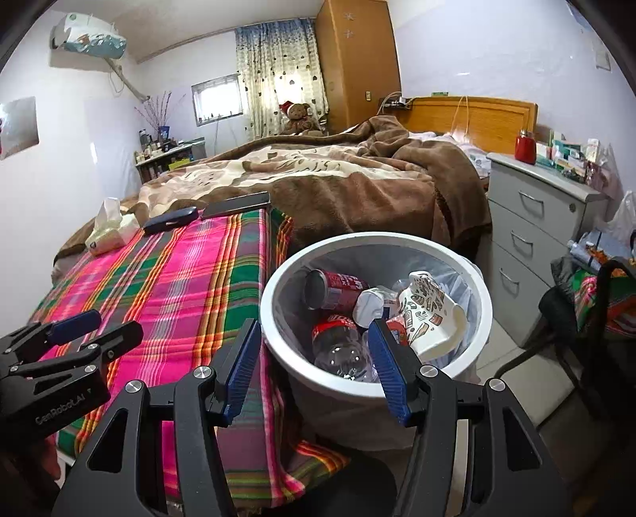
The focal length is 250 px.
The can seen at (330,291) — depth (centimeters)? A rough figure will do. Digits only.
29
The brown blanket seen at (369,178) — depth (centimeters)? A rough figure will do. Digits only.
75
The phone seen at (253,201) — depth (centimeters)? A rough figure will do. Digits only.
52
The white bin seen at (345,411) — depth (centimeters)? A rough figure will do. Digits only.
18
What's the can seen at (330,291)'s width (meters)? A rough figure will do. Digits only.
0.05
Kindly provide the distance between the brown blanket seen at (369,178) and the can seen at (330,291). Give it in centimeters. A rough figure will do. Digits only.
58
